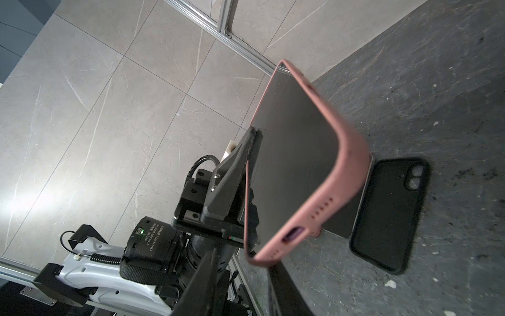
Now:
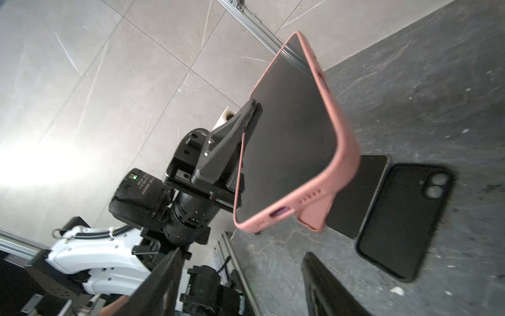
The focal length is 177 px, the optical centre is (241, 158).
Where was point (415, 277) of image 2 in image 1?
[405, 268]
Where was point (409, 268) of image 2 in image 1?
[398, 260]
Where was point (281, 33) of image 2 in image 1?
[268, 52]
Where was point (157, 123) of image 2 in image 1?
[158, 147]
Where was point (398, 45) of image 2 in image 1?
[374, 52]
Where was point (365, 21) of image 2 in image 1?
[342, 34]
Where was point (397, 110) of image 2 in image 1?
[377, 111]
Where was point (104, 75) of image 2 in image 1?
[108, 109]
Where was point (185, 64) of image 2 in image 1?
[182, 90]
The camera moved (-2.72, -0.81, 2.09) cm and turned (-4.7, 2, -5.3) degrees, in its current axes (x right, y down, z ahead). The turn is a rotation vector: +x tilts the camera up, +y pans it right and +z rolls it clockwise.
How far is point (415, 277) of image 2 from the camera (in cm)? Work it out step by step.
Match in image 1: (405, 268)
Lens distortion: small, but non-square pixels can throw off triangulation
Estimated depth ≈ 21.0 cm
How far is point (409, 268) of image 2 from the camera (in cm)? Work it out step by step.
Match in image 1: (398, 260)
Lens distortion: small, but non-square pixels can throw off triangulation
Estimated depth ≈ 21.6 cm
